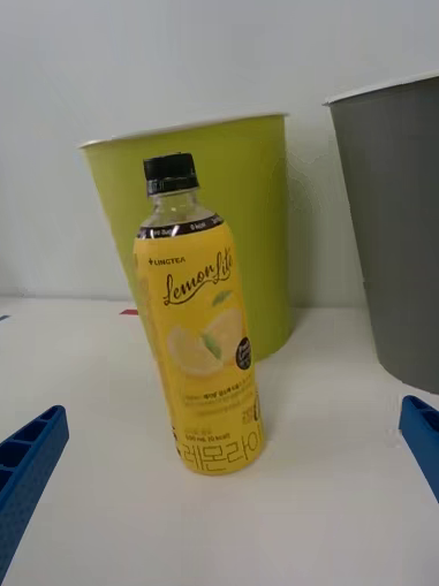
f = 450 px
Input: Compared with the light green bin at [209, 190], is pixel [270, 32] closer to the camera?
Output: Nope.
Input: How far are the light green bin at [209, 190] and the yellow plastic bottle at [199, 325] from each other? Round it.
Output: Roughly 15 centimetres.
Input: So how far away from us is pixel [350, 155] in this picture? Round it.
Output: Roughly 33 centimetres.
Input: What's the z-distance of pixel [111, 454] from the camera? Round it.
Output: Roughly 35 centimetres.
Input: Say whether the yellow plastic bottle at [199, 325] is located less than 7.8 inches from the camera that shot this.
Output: Nope.
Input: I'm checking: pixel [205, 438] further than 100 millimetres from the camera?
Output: Yep.
